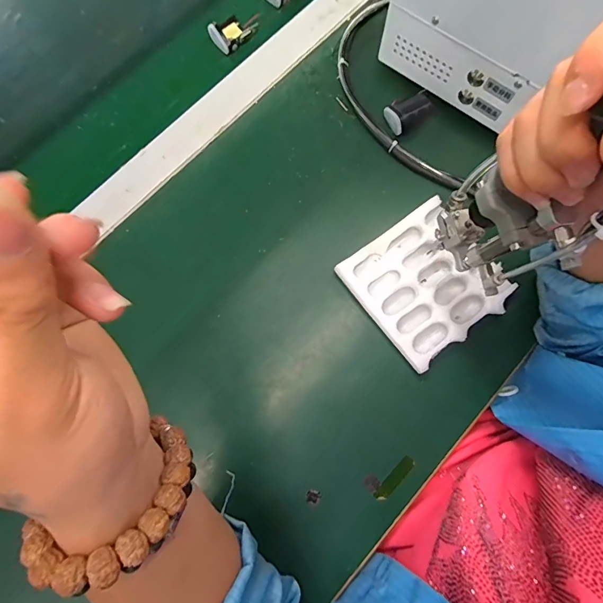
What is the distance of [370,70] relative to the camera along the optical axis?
1.498ft

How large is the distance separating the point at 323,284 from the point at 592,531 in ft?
0.894

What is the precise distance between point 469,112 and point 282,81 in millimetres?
218

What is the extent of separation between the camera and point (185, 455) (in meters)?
0.193

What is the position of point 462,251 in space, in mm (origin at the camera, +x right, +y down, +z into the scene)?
(127, -39, 307)

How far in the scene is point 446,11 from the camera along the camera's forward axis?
35.9 centimetres

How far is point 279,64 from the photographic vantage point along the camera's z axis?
46.8 centimetres

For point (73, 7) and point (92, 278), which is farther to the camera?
point (73, 7)

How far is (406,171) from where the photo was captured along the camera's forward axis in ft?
1.420

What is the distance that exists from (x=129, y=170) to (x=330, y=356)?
0.298 meters

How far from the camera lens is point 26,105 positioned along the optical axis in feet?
1.534

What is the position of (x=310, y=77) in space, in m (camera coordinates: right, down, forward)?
(0.011, -0.270, 0.468)

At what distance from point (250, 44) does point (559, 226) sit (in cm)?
44.4

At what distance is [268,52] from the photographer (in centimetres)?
46.9

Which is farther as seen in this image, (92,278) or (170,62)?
(170,62)

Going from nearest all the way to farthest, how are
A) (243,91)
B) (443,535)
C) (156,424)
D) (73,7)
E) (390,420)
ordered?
(156,424)
(443,535)
(390,420)
(243,91)
(73,7)

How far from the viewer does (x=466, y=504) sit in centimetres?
27.6

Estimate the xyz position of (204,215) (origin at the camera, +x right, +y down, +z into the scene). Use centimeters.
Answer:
(-10.4, -9.2, 41.8)

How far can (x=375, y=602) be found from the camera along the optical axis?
25.8 cm

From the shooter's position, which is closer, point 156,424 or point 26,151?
point 156,424

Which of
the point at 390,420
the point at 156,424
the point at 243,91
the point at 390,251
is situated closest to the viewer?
the point at 156,424

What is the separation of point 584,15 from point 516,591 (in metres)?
0.405

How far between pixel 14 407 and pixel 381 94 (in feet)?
1.532
